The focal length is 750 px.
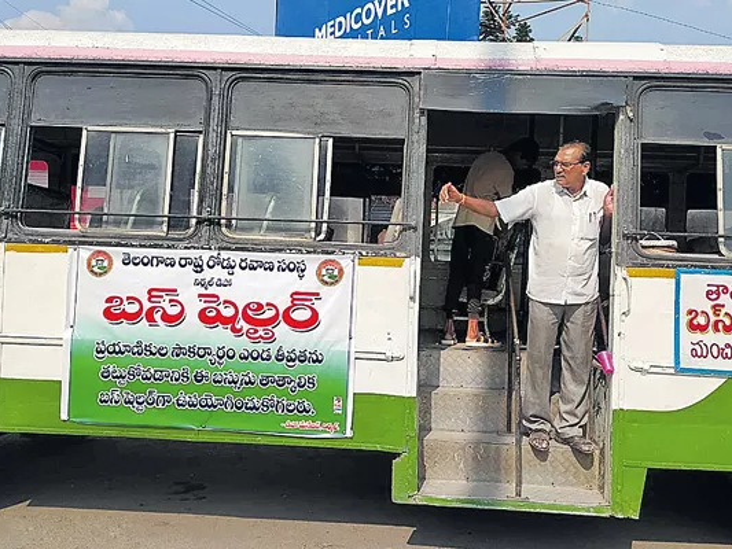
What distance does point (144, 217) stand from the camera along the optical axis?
179 inches

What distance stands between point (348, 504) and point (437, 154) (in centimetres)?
321

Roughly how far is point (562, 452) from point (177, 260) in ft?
8.50

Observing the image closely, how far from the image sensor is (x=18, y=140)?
4635 mm

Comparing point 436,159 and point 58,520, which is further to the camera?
point 436,159

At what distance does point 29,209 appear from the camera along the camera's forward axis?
183 inches

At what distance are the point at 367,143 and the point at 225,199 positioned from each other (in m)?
0.97

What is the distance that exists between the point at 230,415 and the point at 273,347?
0.48 metres

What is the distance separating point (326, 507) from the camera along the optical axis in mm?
5360

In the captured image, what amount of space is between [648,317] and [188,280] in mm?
2705

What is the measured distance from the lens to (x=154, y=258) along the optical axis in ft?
14.8

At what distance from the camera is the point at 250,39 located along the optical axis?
15.1ft

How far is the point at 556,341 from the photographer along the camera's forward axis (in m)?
4.78

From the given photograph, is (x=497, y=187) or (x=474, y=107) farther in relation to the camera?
(x=497, y=187)

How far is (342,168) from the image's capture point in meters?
4.89

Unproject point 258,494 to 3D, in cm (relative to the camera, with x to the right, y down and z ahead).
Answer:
(-80, 165, 562)

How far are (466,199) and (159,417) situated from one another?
2.26 metres

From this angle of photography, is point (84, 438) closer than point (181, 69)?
No

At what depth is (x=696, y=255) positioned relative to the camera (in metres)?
4.19

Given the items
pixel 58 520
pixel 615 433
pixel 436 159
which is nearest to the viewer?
pixel 615 433

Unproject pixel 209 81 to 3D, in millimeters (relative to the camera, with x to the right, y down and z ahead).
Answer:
(-939, -1160, 4527)

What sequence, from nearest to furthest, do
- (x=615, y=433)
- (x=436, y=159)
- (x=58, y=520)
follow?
1. (x=615, y=433)
2. (x=58, y=520)
3. (x=436, y=159)

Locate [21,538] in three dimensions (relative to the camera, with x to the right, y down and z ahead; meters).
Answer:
(-2.16, 1.66, 4.77)
